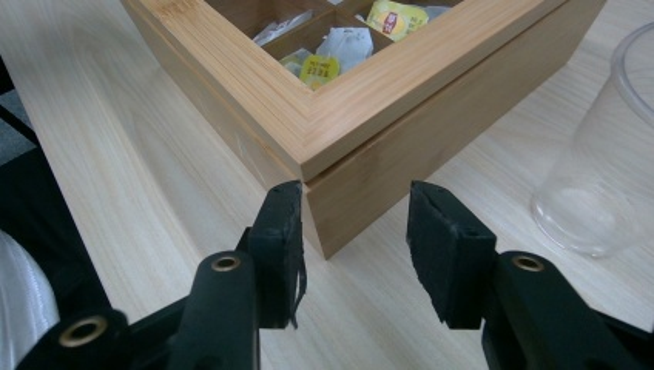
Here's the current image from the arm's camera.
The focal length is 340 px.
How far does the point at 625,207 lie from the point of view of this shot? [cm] 13.3 cm.
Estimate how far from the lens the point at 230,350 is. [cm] 4.8 cm.
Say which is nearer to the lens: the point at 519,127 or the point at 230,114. The point at 230,114.
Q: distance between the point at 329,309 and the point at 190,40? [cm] 14.2 cm.
